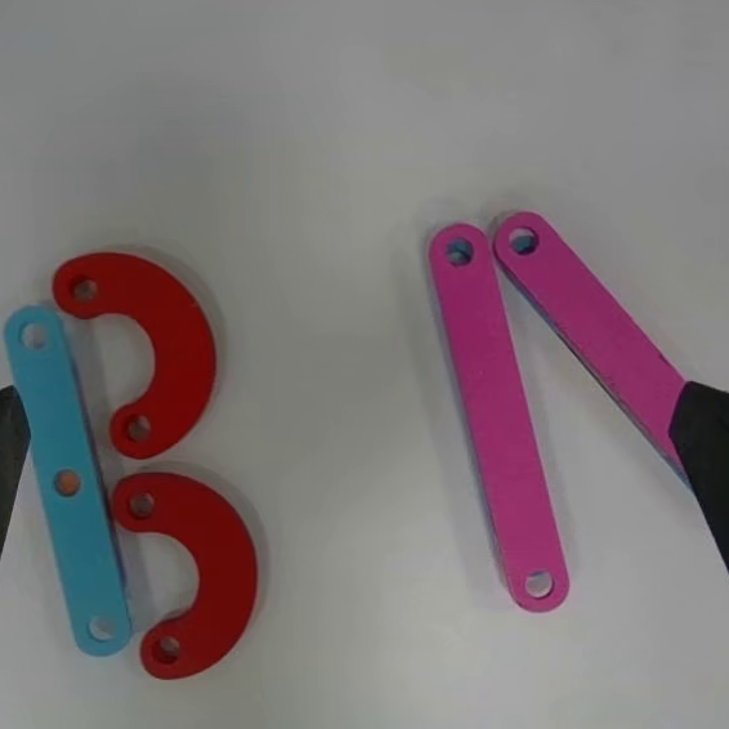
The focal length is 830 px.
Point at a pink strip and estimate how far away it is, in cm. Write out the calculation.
Location: (459, 251)
Edge pixels: (467, 425), (529, 411)
Size in the image = √((529 - 467)² + (425 - 411)²) = 64 px
True size ≈ 2.1 cm
Distance = focal length · true size / size in the image = 830 · 2.1 / 64 = 27.2 cm
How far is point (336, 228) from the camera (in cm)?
28.8
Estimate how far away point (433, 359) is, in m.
0.288
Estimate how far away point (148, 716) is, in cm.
29.5
